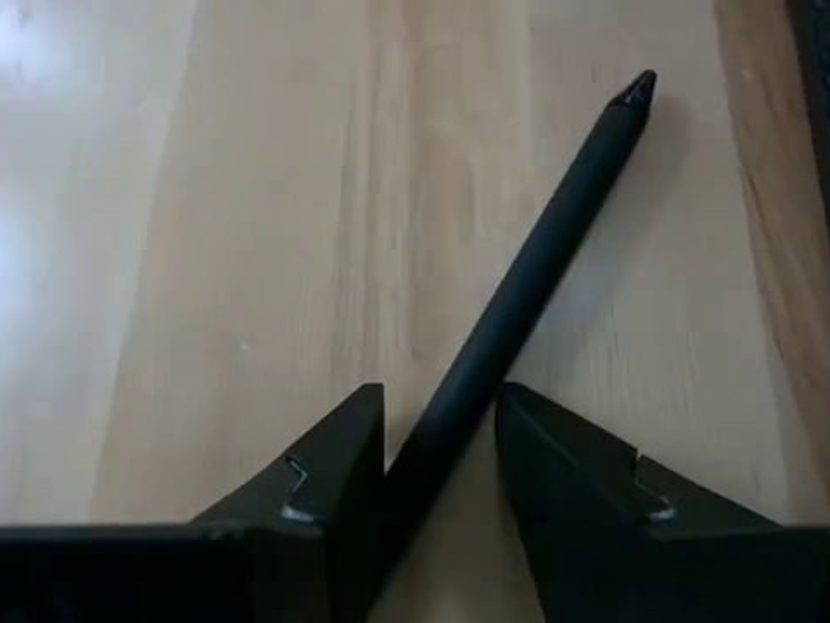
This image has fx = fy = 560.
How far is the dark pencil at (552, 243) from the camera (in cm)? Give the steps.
Actual span ≈ 10.0 cm
Edges: (375, 547), (653, 71)
Span in the image = √((653 − 375)² + (547 − 71)²) = 551 px
Depth = focal length × actual span / span in the image = 560 × 10.0 / 551 = 10.2 cm
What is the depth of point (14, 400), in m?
0.11
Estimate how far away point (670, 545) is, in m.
0.05
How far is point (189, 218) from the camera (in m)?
0.11
